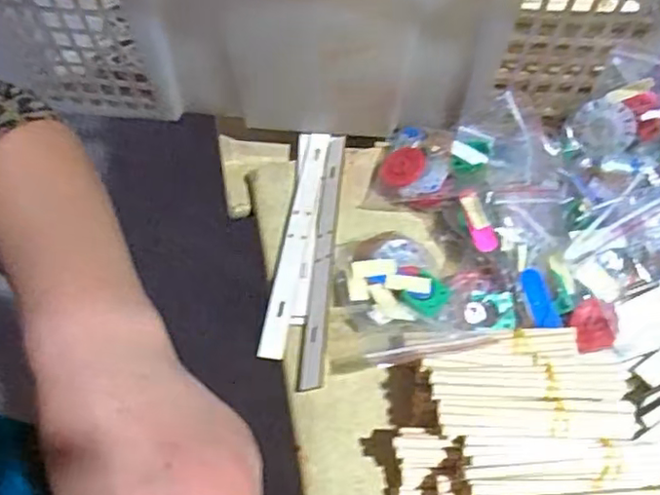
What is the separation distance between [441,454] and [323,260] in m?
0.15

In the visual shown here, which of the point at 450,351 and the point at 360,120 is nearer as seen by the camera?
the point at 450,351

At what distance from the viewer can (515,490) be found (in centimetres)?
30.6

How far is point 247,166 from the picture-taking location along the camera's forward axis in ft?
1.61

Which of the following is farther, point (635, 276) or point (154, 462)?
point (635, 276)

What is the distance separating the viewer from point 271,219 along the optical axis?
0.45 m

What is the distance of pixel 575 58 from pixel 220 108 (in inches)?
9.87

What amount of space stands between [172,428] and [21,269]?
0.11m

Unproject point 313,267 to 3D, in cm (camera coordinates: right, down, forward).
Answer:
(-1.1, 1.3, 41.7)

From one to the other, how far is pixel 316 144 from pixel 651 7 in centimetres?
23.8

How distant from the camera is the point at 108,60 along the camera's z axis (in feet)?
1.40

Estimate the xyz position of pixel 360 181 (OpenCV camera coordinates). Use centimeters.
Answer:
(2.3, -5.0, 47.2)

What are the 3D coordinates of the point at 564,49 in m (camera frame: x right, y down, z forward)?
(0.149, -0.126, 0.397)

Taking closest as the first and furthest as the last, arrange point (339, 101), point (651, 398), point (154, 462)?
point (154, 462) < point (651, 398) < point (339, 101)

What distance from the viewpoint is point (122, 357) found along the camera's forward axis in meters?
0.27

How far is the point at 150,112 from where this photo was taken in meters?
0.48

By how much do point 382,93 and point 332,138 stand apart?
58 mm

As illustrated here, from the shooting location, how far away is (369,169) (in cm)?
47.6

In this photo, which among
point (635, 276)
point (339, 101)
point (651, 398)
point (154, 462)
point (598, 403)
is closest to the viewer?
point (154, 462)

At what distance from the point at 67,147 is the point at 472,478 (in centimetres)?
28.2

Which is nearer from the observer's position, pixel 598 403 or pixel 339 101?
pixel 598 403

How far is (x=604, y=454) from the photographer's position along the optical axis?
31.9 centimetres

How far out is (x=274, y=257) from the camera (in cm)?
43.1
